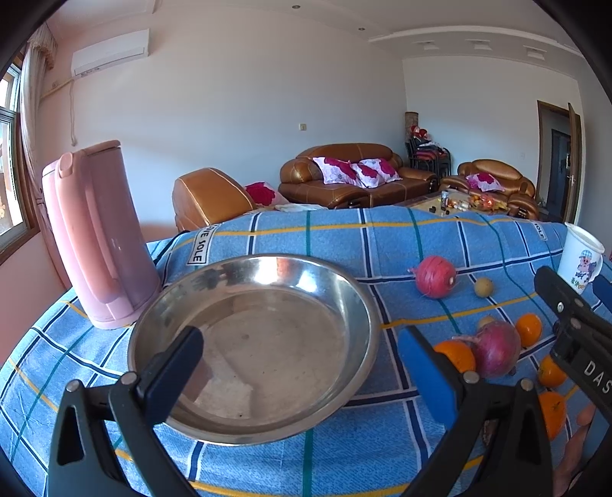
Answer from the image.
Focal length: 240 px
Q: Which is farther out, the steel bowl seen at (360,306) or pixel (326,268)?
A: Pixel (326,268)
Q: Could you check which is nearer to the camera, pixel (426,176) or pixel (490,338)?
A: Pixel (490,338)
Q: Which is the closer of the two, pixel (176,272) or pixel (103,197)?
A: Pixel (103,197)
